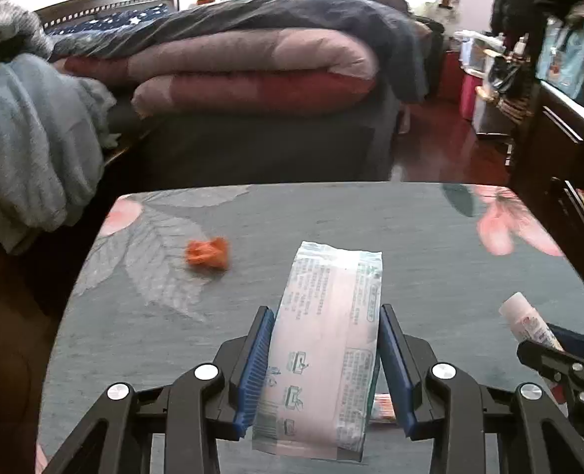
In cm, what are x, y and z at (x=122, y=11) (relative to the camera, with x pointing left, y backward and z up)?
(124.2, -144.0, 155.0)

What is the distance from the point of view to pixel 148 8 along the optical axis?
1.621 metres

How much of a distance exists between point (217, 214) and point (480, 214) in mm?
324

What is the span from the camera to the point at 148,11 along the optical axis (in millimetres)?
1599

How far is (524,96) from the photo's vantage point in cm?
121.0

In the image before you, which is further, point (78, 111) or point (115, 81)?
point (115, 81)

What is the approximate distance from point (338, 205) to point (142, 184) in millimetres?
619

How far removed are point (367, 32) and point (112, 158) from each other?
0.606 m

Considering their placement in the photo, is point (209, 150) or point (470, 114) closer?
point (209, 150)

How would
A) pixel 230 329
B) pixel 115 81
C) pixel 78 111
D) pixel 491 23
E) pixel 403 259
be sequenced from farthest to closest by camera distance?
pixel 491 23 → pixel 115 81 → pixel 78 111 → pixel 403 259 → pixel 230 329

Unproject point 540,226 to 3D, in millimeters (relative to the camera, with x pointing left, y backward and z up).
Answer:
(-343, -320, 15)

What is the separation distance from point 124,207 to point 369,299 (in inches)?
13.63

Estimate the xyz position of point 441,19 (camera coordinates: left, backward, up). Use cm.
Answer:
(-133.0, -204.8, 205.0)

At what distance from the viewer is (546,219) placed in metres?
0.838

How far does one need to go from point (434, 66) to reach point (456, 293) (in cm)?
269.5

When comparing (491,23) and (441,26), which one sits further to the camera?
(441,26)

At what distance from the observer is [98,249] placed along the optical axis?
0.295 meters

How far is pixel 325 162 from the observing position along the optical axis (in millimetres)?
568

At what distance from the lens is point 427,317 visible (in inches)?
9.16

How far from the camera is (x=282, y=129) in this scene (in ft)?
1.834

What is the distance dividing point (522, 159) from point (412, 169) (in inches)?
22.99

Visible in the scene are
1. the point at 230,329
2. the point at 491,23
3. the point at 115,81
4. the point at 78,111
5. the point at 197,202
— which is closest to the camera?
the point at 230,329

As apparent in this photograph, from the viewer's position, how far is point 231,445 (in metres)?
0.163
